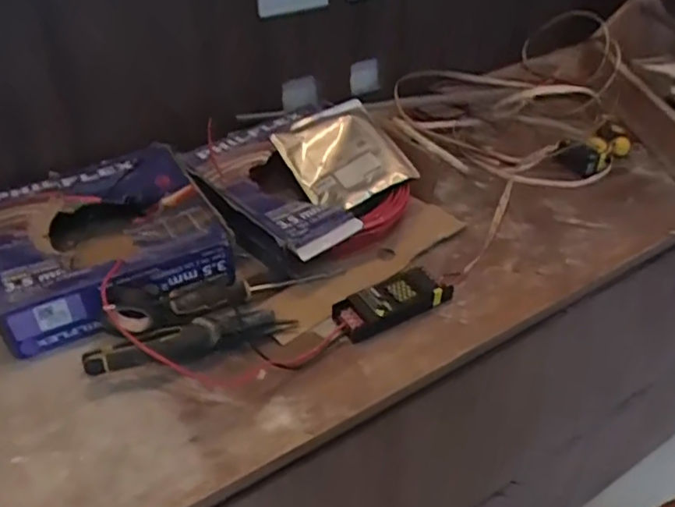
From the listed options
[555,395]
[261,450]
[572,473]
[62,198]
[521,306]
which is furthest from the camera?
[572,473]

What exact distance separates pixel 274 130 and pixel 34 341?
0.440 meters

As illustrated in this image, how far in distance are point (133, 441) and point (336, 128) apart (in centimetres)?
51.9

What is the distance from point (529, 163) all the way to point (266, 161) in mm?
417

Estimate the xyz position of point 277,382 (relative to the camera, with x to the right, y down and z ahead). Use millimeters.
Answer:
(-64, 136, 659)

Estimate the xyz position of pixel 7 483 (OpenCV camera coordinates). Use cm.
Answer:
(-30.4, 21.2, 57.7)

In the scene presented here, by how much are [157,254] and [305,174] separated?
24.9 centimetres

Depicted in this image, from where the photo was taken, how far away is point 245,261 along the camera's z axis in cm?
80.5

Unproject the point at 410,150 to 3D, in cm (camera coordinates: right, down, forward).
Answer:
(10.4, -14.8, 89.5)

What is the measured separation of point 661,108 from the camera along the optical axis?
2.975 feet

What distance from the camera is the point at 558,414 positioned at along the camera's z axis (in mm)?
977

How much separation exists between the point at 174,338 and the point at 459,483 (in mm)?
528

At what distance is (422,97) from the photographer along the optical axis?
3.522 feet

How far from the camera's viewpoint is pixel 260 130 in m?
0.934

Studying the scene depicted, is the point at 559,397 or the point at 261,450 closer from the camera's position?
the point at 261,450

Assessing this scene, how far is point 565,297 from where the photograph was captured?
2.542 ft

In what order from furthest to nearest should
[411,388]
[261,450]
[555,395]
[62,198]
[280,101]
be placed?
[280,101], [555,395], [62,198], [411,388], [261,450]

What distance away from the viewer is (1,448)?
60.5 centimetres

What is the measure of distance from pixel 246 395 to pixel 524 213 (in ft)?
1.564

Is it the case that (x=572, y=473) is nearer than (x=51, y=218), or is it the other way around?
(x=51, y=218)

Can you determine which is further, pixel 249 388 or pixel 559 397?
pixel 559 397

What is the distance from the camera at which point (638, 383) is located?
3.608 ft

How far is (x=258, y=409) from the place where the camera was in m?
0.641
